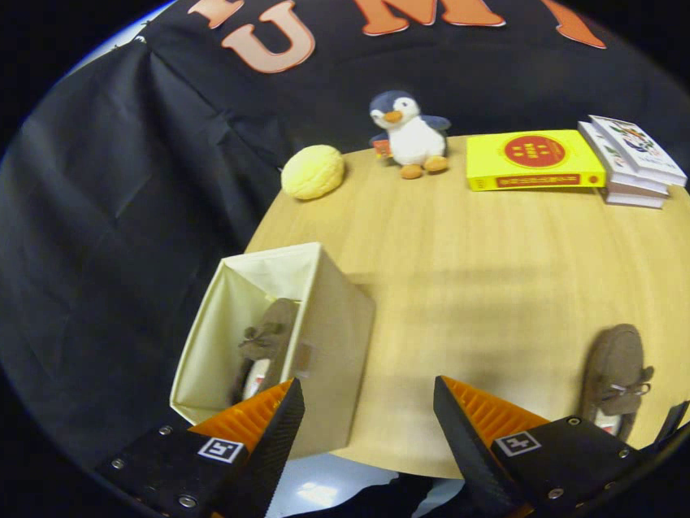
what is the distance from camera to pixel x=394, y=311 minus the distance to pixel x=463, y=428
Round it. Write numbers in words.
Thirty centimetres.
need distance the table seen at x=485, y=274 to pixel x=498, y=151
Round it. Write numbers in words.
Thirty centimetres.
does pixel x=379, y=342 sit closer to the lens than pixel x=427, y=367 does
Return a boolean.
False
